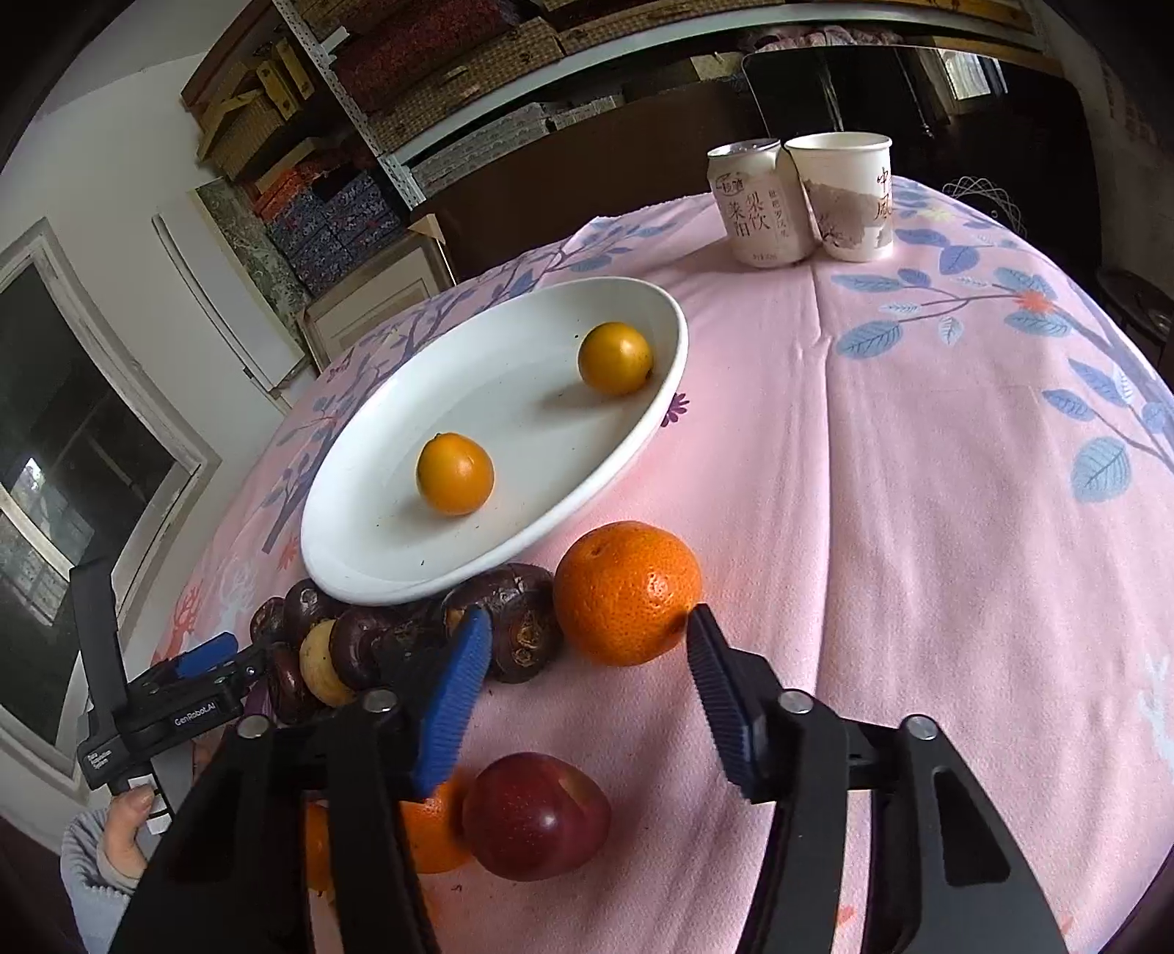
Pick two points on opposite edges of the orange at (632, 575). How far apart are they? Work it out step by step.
Real size ≈ 4.4 cm
Edges: (590, 659), (657, 528)
Apparent size = √((657 - 590)² + (659 - 528)²) = 147 px
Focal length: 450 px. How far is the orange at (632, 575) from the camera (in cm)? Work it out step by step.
Distance from the camera = focal length × real size / apparent size = 450 × 4.4 / 147 = 13.5 cm
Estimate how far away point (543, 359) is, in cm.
29.7
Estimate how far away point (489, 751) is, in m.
0.14
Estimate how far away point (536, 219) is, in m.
0.97
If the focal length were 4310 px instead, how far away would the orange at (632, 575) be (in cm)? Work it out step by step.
Distance from the camera = focal length × real size / apparent size = 4310 × 4.4 / 147 = 129.0 cm
